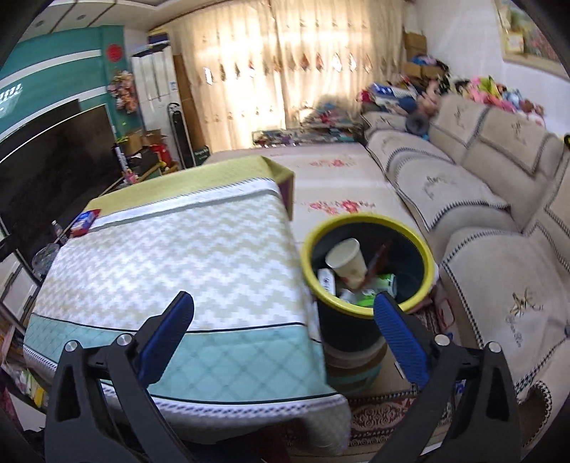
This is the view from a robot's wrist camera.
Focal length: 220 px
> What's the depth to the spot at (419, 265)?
The spot at (419, 265) sits about 34.2 cm away.
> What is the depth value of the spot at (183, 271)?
Close to 29.5 cm.
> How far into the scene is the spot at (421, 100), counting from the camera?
Somewhere near 158.8 cm.
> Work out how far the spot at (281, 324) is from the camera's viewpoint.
About 22.3 cm.
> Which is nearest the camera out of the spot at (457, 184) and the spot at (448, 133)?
The spot at (457, 184).
